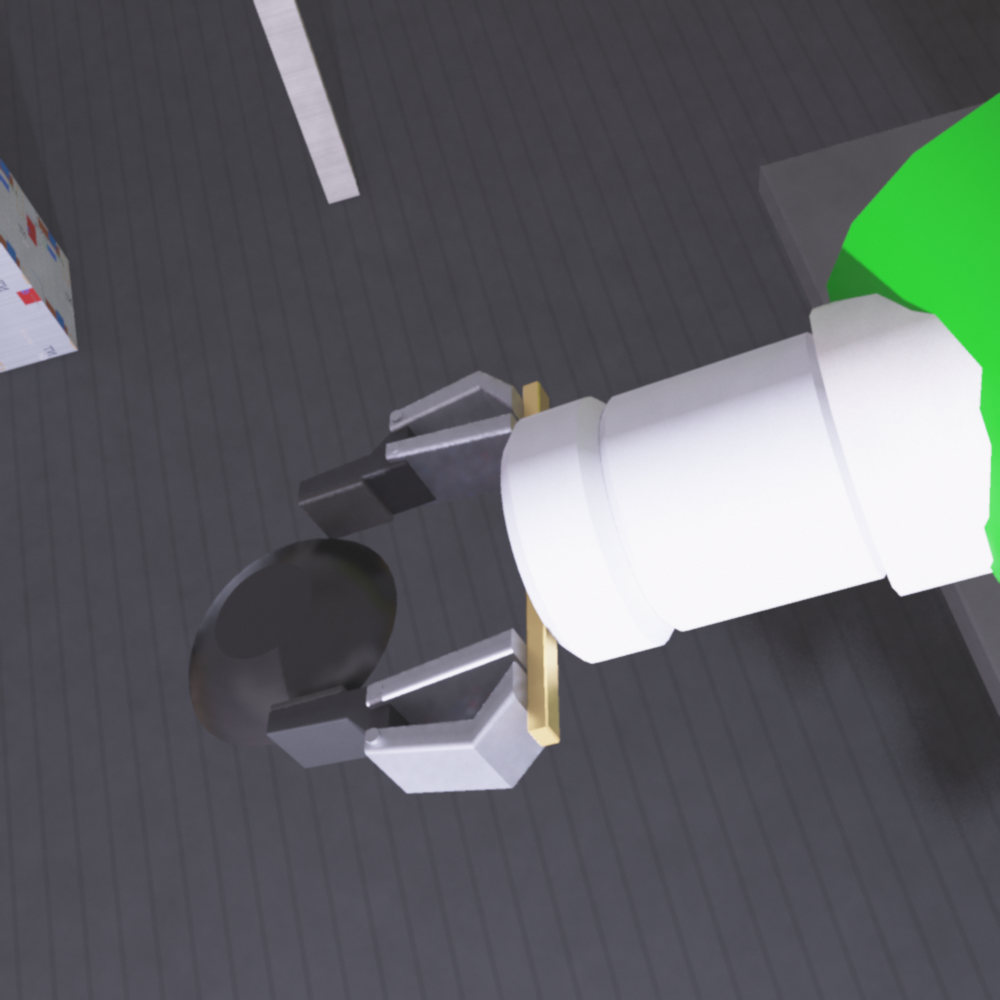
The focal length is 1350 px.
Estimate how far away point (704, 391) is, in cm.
36.6
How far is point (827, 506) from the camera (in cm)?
34.7
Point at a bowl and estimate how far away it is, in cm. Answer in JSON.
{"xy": [290, 634], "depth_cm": 42.0}
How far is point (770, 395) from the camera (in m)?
0.35
